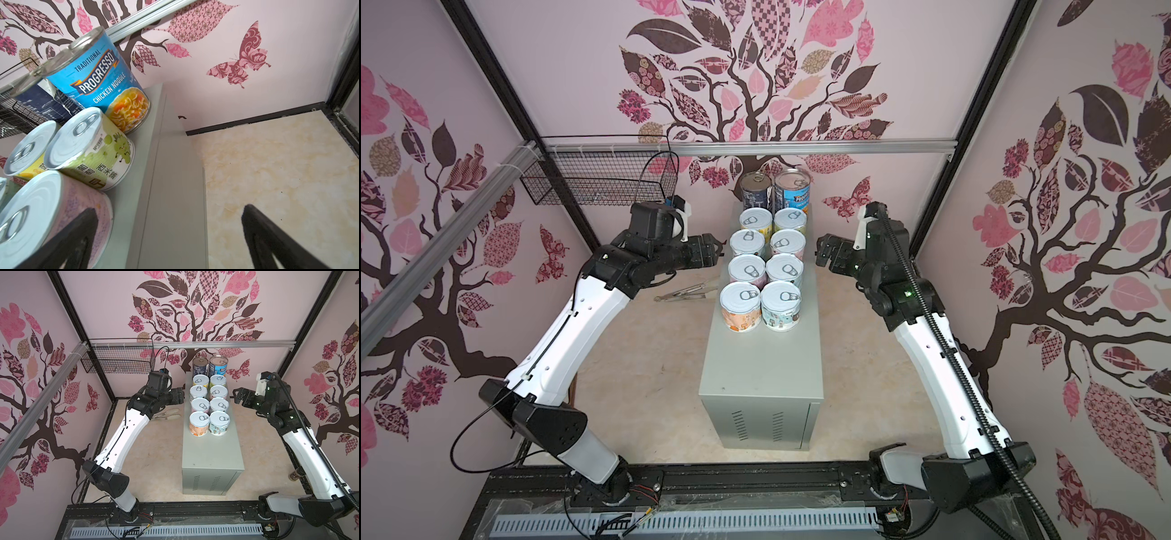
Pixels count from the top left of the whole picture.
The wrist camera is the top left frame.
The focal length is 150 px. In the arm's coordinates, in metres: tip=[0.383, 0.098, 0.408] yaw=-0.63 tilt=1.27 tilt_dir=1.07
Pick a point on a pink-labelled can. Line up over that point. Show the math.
Pink-labelled can: pixel (57, 216)
Spot straight below the gripper: (232, 267)
Error right in the picture ≈ -0.079 m
Error up in the picture ≈ 0.003 m
Picture right, in the arm's axes = (cos(yaw), sin(yaw)) = (cos(-0.63), sin(-0.63)) = (0.808, -0.589)
Picture up, in the arm's axes = (-sin(yaw), cos(yaw)) = (0.589, 0.808)
Move = error right × picture right + error up × picture up = -0.079 × (0.808, -0.589) + 0.003 × (0.589, 0.808) = (-0.062, 0.049) m
Target = tip + move = (0.383, 0.098) + (-0.062, 0.049) = (0.321, 0.147) m
Distance to move = √((-0.062)² + 0.049²) = 0.079 m
Lined up before moving (within 0.02 m)? 0.079 ≥ 0.02, so no
